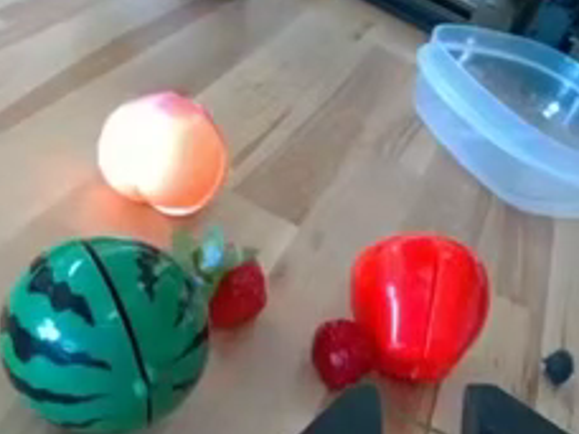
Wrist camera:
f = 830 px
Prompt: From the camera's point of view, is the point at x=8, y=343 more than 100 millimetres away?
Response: yes

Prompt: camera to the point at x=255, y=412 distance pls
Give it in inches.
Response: 11.5 inches

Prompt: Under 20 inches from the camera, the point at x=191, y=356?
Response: yes

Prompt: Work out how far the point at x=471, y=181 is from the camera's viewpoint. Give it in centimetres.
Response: 50.7 centimetres

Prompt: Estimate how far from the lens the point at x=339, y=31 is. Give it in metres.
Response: 0.637 metres

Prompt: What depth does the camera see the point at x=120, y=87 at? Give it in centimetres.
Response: 44.7 centimetres

